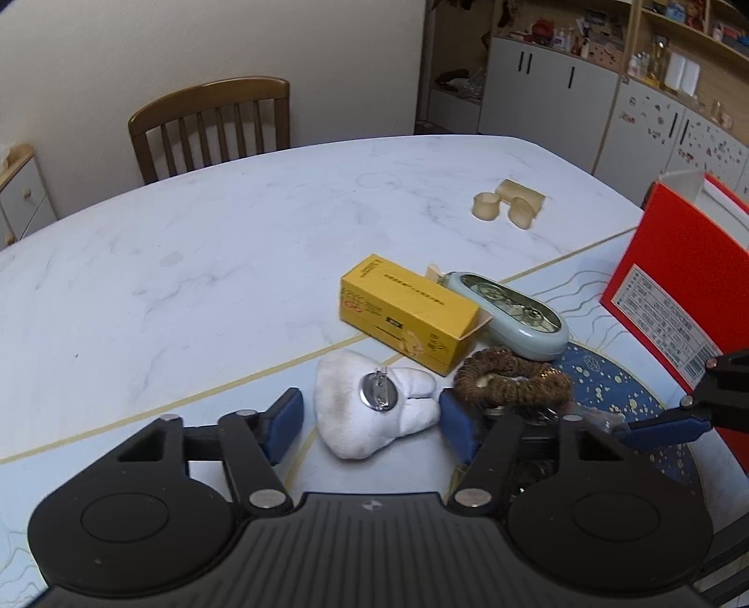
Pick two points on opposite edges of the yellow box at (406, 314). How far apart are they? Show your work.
Actual size ≈ 4.2 cm
Edges: (389, 345), (427, 278)
Apparent size = √((427 - 389)² + (345 - 278)²) = 77 px
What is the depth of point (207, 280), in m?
0.23
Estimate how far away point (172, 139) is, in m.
0.77
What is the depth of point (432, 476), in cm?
14.6
